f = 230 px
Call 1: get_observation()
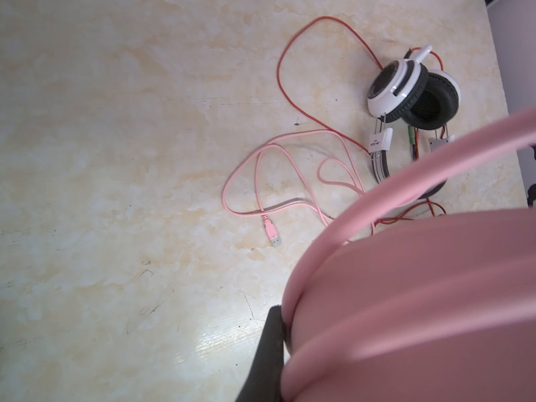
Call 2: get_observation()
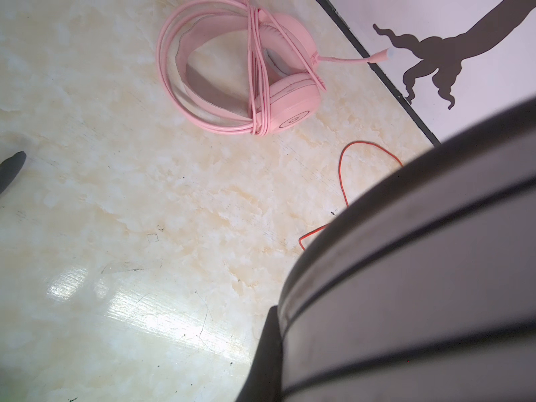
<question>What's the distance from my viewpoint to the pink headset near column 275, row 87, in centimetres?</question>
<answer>28.9 centimeters.</answer>
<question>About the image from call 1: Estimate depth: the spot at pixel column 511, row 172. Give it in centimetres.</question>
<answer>49.0 centimeters.</answer>
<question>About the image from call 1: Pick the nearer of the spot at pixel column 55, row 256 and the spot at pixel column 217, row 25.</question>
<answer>The spot at pixel column 55, row 256.</answer>
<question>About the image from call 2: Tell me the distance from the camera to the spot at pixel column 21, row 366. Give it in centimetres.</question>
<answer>29.9 centimeters.</answer>
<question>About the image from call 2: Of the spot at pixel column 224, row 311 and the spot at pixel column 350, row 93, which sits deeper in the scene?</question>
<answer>The spot at pixel column 350, row 93.</answer>
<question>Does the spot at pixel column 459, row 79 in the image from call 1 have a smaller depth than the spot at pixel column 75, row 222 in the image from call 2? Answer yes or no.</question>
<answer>No.</answer>
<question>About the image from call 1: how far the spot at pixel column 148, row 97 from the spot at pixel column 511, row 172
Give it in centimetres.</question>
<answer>77.5 centimeters.</answer>
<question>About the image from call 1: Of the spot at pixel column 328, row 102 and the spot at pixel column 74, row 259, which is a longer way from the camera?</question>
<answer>The spot at pixel column 328, row 102.</answer>
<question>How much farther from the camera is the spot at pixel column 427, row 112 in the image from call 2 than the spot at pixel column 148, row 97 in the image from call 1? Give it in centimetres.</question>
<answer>18.0 centimeters.</answer>
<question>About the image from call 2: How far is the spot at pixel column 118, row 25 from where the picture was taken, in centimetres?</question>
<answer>30.6 centimeters.</answer>
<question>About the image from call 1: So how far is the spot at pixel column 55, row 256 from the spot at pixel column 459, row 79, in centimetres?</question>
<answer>78.9 centimeters.</answer>
